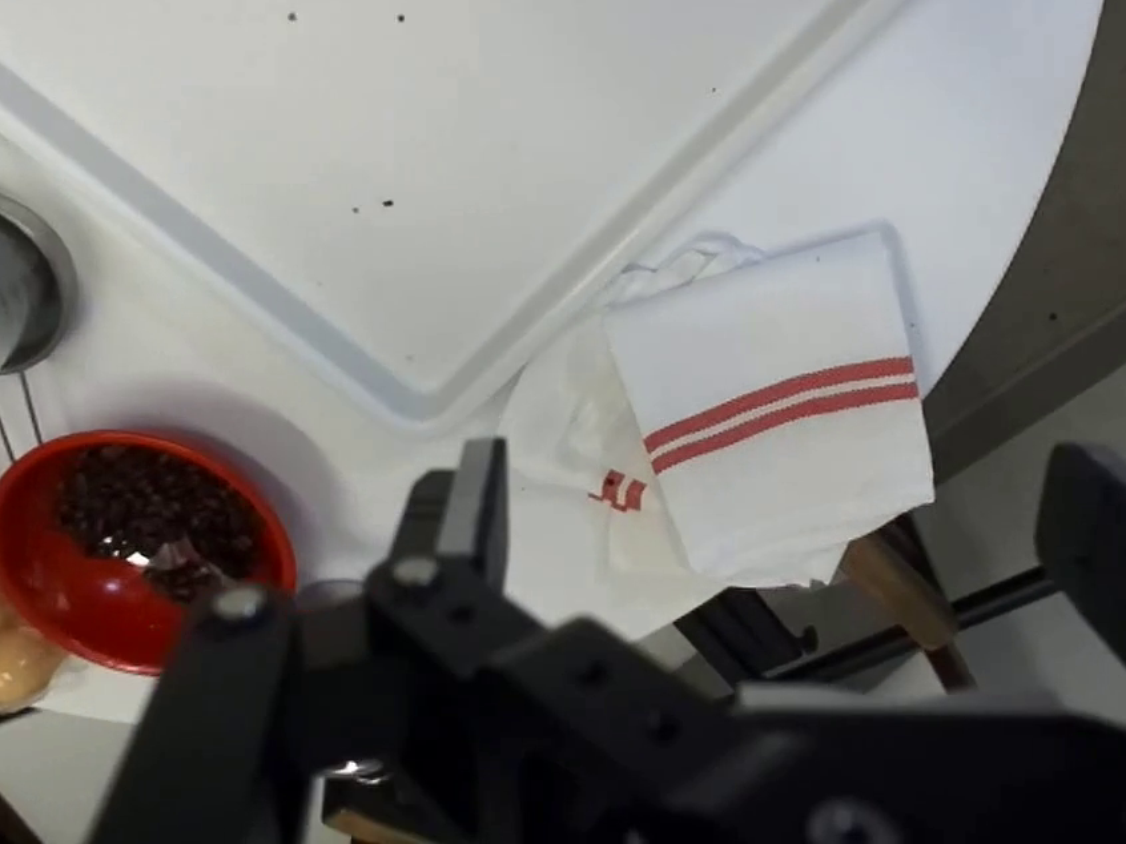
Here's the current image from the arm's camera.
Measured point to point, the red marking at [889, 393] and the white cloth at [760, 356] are 7.4 centimetres apart.
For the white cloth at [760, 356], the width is 14.3 centimetres.
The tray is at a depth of 45.9 centimetres.
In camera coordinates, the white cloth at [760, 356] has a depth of 50.3 centimetres.
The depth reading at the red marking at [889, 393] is 51.5 centimetres.
